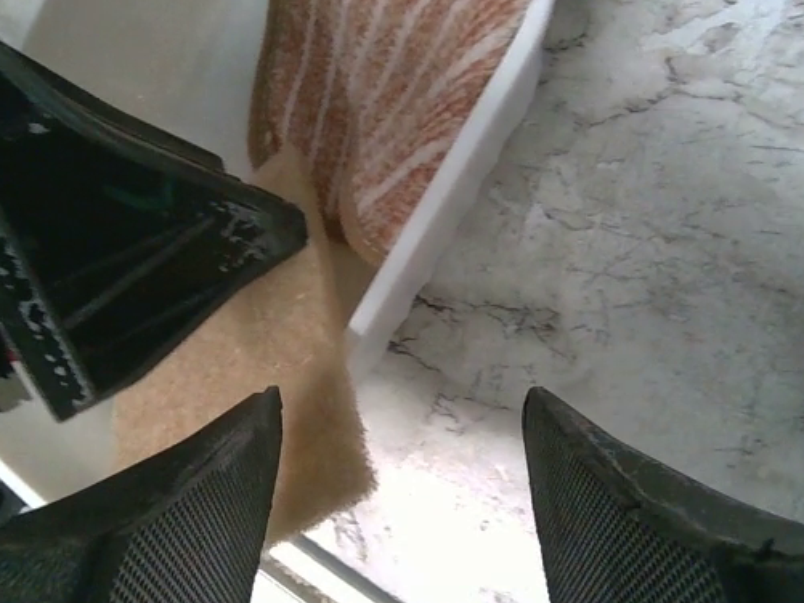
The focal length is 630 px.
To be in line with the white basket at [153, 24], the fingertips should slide 9.6 cm left.
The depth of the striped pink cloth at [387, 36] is 18.1 cm.
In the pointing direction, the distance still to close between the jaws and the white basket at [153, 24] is 16.8 cm.
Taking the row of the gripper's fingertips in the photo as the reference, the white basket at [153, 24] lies above it.
